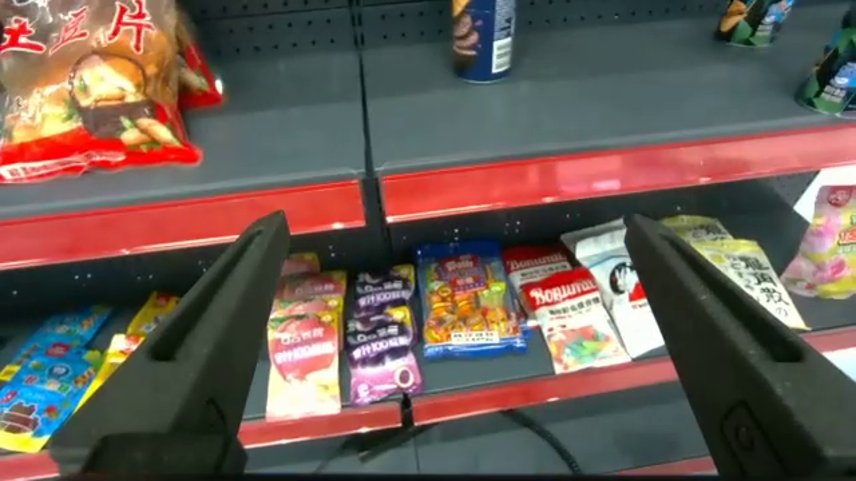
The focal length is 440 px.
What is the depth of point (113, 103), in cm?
37.7
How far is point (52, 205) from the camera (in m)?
0.359
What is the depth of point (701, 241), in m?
0.831
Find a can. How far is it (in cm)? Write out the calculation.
Position in the image: (486, 64)
Edges: (454, 41), (511, 41)
Apparent size = 511 - 454 = 57 px
Real size ≈ 6.1 cm
Depth = focal length · real size / apparent size = 440 · 6.1 / 57 = 47.1 cm
